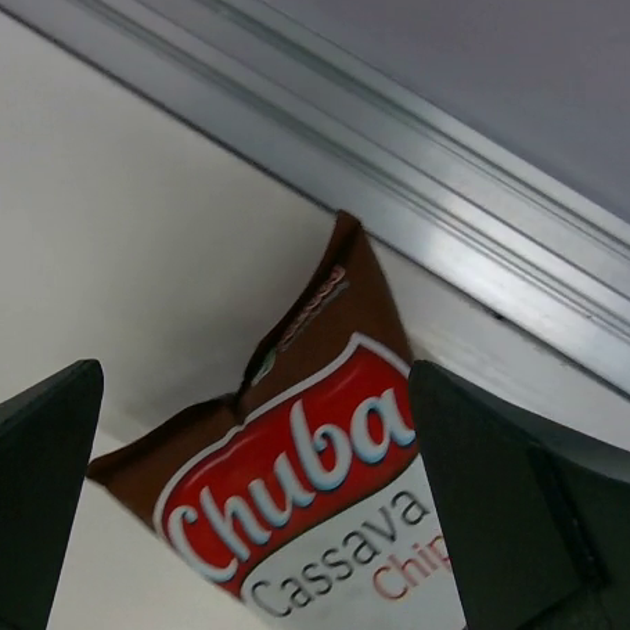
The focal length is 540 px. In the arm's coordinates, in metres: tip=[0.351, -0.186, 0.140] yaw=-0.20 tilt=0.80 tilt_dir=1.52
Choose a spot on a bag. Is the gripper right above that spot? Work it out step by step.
Bag: pixel (285, 488)
Spot straight below the gripper: (282, 335)
Offset right in the image ≈ 0.003 m
Offset up in the image ≈ -0.058 m
Image right, in the arm's axes = (cos(yaw), sin(yaw)) = (cos(-0.20), sin(-0.20)) = (0.980, -0.199)
Image up, in the arm's axes = (-sin(yaw), cos(yaw)) = (0.199, 0.980)
Move = offset right × image right + offset up × image up = 0.003 × (0.980, -0.199) + (-0.058) × (0.199, 0.980) = (-0.009, -0.057) m
Target = tip + move = (0.351, -0.186) + (-0.009, -0.057) = (0.342, -0.243) m
Distance to move = √((-0.009)² + (-0.057)²) = 0.058 m
Lined up (within 0.02 m)? 0.058 ≥ 0.02, so no
